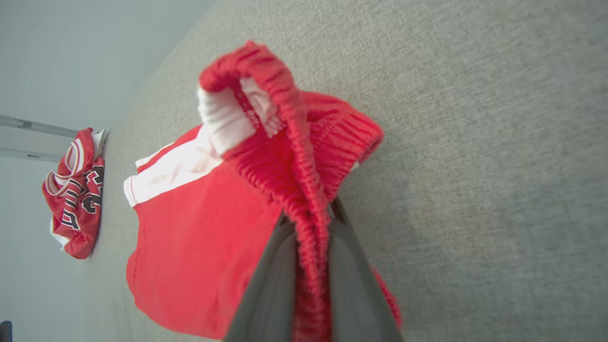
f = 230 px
[request] From the camera, how far is the point at (472, 62), in millimeters? Number only.
[reply] 102
[request] Depth to the point at (164, 166), please. In millimeters, please. Number only.
[reply] 223
[request] What is the distance between the camera and the point at (185, 243), in millimeters? Number only.
[reply] 196
[request] need distance the point at (185, 243) to the point at (518, 232)
In millimeters, please. Number only.
[reply] 215
[request] Checking: how far is the point at (472, 177) from my camera right now, in millimeters? Number only.
[reply] 99
[request] For the log: distance between the point at (164, 166) and the point at (472, 62), in millimeters? Number only.
[reply] 246
